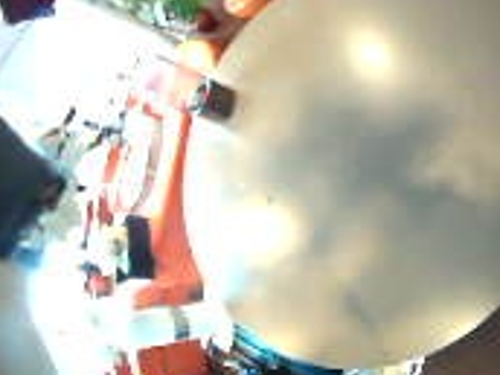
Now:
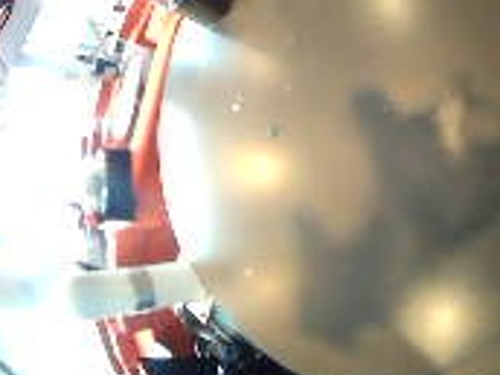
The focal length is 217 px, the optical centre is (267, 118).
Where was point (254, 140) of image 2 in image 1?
[260, 209]
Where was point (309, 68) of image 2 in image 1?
[289, 163]
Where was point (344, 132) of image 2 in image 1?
[310, 201]
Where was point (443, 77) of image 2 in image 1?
[359, 167]
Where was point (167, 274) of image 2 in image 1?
[199, 312]
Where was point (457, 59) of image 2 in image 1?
[367, 157]
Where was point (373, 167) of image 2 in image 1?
[327, 220]
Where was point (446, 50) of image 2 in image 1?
[361, 152]
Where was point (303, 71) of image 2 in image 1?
[286, 165]
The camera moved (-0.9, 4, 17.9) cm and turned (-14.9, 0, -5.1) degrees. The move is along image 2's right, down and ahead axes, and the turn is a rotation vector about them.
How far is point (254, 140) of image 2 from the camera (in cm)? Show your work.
In image 1: (260, 209)
Lens distortion: small
Without the rotation = (260, 209) rotated by (14.9, 0, 5.1) degrees = (255, 147)
Shift in y = 147 − 140 = 7 px, too small to triangulate
Depth by eye ≈ 28.3 cm
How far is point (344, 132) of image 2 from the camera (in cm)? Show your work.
In image 1: (310, 201)
Lens distortion: small
Without the rotation = (310, 201) rotated by (14.9, 0, 5.1) degrees = (303, 144)
Shift in x = 303 − 344 = -41 px
Pixels from centre = 303 − 267 = 36 px
Depth = (focal length × move right − pixels from centre × move ahead) ÷ shift = (217 × (-0.9) − 36 × 17.9) ÷ (-41) = (-195.3 − 644.4) ÷ (-41) = -839.7 ÷ (-41) = 20.5 cm
